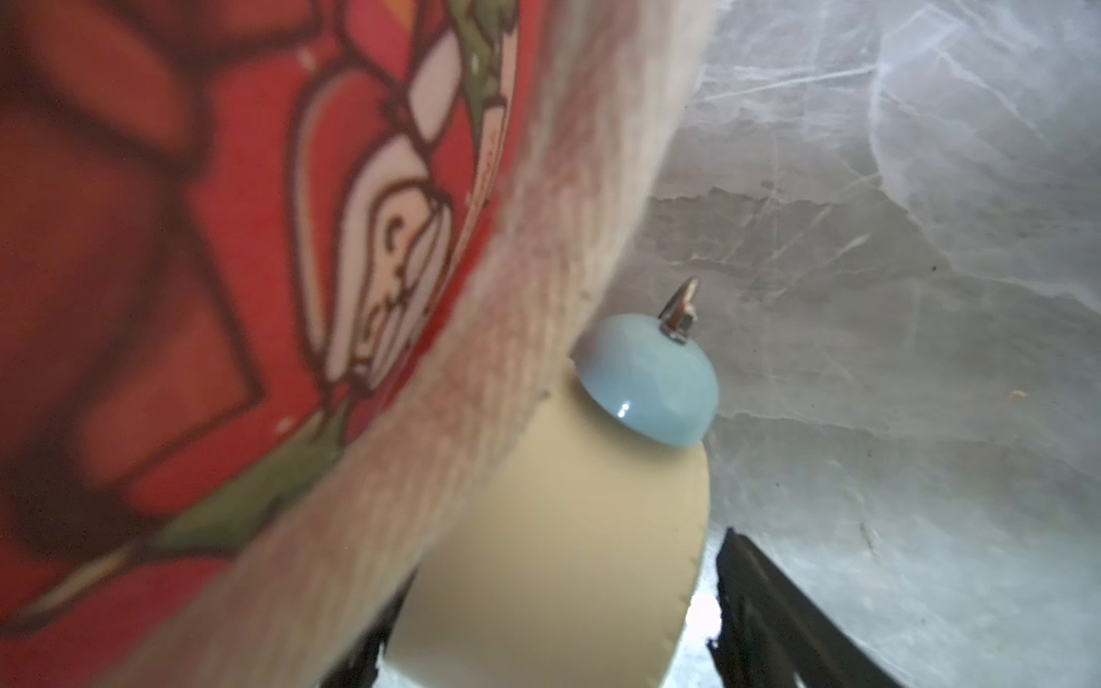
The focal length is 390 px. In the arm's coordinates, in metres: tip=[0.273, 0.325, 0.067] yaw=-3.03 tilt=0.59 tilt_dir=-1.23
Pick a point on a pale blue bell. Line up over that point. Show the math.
Pale blue bell: pixel (649, 387)
Going straight down, the gripper lands at: (550, 563)
Offset right in the image ≈ 0.023 m
Offset up in the image ≈ 0.041 m
Image right, in the arm's axes = (cos(yaw), sin(yaw)) = (cos(-3.03), sin(-3.03)) = (-0.994, -0.111)
Image up, in the arm's axes = (-sin(yaw), cos(yaw)) = (0.111, -0.994)
Move = offset right × image right + offset up × image up = 0.023 × (-0.994, -0.111) + 0.041 × (0.111, -0.994) = (-0.018, -0.043) m
Target = tip + move = (0.273, 0.325) + (-0.018, -0.043) = (0.255, 0.282) m
Length of the move = √((-0.018)² + (-0.043)²) = 0.047 m
Lined up before moving (within 0.02 m)? 0.047 ≥ 0.02, so no
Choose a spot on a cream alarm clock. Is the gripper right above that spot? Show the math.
Cream alarm clock: pixel (566, 536)
Going straight down, the gripper lands at: (550, 563)
Offset right in the image ≈ 0.007 m
Offset up in the image ≈ 0.014 m
Image right, in the arm's axes = (cos(yaw), sin(yaw)) = (cos(-3.03), sin(-3.03)) = (-0.994, -0.111)
Image up, in the arm's axes = (-sin(yaw), cos(yaw)) = (0.111, -0.994)
Move = offset right × image right + offset up × image up = 0.007 × (-0.994, -0.111) + 0.014 × (0.111, -0.994) = (-0.005, -0.015) m
Target = tip + move = (0.273, 0.325) + (-0.005, -0.015) = (0.268, 0.310) m
Length of the move = √((-0.005)² + (-0.015)²) = 0.016 m
Lined up (within 0.02 m)? 0.016 < 0.02, so yes
